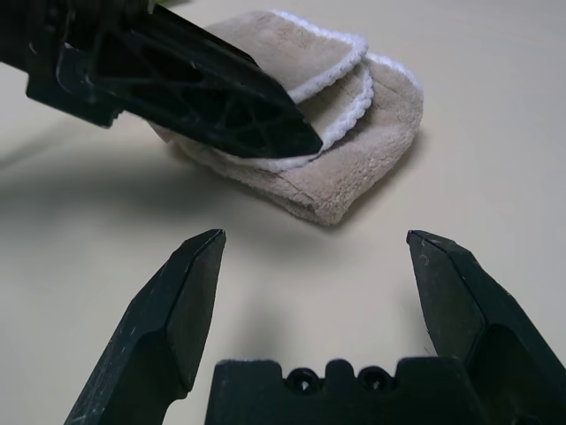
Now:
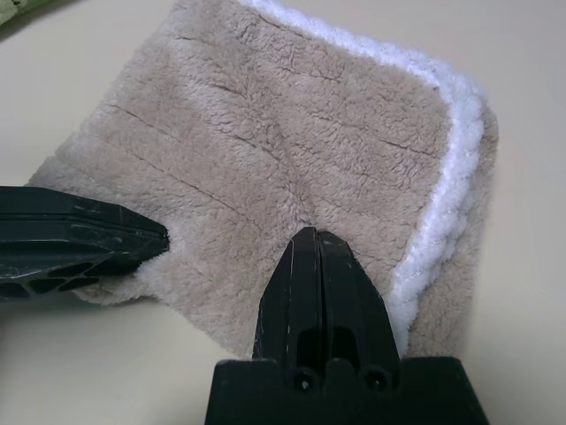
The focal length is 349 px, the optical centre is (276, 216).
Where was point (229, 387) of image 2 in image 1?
on the gripper
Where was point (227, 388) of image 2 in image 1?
on the gripper
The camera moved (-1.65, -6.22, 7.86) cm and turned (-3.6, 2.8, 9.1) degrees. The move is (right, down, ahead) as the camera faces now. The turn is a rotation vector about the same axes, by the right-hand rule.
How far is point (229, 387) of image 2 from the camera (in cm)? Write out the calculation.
Match in image 1: it moves with the camera, so can't triangulate
Depth ≈ 6.1 cm
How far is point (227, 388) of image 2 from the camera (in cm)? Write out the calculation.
Match in image 1: it moves with the camera, so can't triangulate
Depth ≈ 6.1 cm
